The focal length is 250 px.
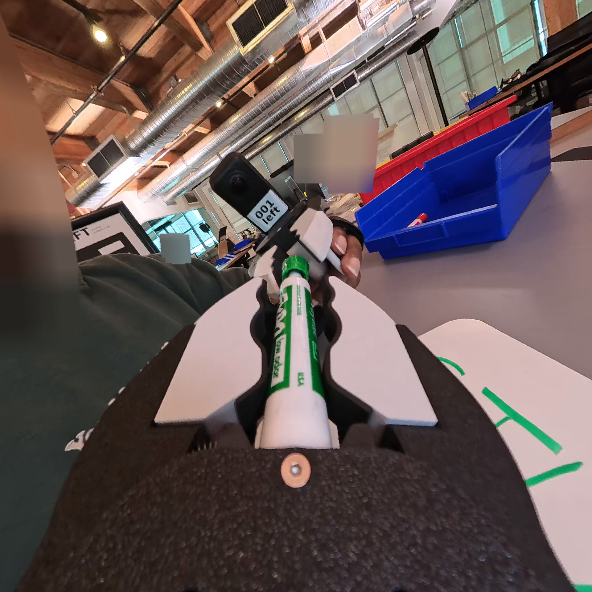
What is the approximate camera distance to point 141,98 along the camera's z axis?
3.228 metres

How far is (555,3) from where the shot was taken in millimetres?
2694

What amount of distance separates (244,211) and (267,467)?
0.840 ft

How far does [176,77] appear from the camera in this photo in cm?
326.0

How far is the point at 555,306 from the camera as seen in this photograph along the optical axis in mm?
197

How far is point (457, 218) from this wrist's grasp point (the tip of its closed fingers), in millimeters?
293

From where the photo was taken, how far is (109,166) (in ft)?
10.712

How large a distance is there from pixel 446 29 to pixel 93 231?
7285 millimetres

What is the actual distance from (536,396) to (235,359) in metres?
0.183

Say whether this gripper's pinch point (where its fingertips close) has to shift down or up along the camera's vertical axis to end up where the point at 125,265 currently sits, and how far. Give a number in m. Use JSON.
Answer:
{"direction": "up", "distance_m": 0.033}

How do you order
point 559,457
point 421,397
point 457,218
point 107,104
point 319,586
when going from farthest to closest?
point 107,104, point 457,218, point 559,457, point 421,397, point 319,586

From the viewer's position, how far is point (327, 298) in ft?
0.397

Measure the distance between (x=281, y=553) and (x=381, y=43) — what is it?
6.303 meters

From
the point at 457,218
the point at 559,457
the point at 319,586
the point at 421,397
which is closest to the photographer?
the point at 319,586

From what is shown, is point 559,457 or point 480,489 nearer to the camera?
point 480,489

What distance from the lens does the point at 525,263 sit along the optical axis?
0.261 m

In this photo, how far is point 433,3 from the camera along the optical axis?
4.061 m

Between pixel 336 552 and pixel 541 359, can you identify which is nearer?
pixel 336 552

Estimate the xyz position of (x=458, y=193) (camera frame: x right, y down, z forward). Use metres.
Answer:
(0.363, -0.230, 0.554)

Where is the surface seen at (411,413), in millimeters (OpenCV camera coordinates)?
(30, 30, 64)

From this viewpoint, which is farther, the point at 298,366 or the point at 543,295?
the point at 543,295

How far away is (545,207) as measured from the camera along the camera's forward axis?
1.105 ft

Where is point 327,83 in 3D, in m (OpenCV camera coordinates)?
(0.596, -4.043, 4.730)

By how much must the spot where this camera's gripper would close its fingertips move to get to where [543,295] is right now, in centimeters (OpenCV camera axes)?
(21.2, 0.8, 6.9)

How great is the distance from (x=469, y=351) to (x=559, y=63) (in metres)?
3.363

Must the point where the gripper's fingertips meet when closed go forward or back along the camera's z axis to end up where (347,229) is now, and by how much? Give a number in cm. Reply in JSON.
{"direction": "forward", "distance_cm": 10.3}

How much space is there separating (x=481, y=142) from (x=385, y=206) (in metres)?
0.219
